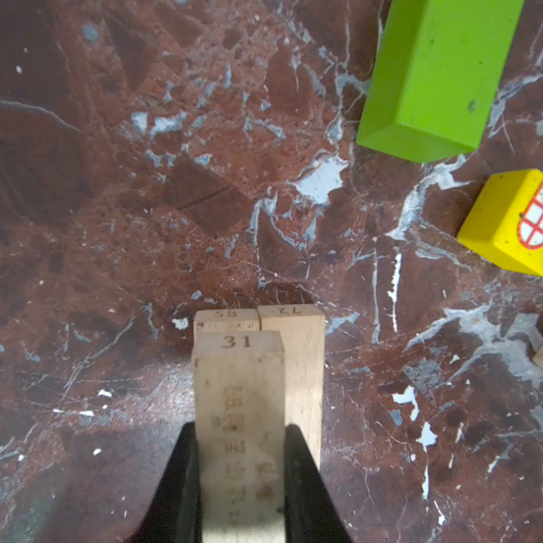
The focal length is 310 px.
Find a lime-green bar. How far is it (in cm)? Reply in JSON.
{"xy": [445, 40], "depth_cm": 8.9}
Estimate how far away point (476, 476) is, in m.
0.154
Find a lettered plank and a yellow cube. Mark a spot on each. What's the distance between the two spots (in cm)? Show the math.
Lettered plank: pixel (240, 374), depth ≈ 8.0 cm
Yellow cube: pixel (523, 221), depth ≈ 11.2 cm
Gap across the image ≈ 11.1 cm
Depth gap = 11.2 − 8.0 = 3.2 cm
Straight-line distance = √(gap across the image² + depth gap²) = √(11.1² + 3.2²) = 11.6 cm
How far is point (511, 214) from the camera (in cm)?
11.1
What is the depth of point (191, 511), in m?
0.065
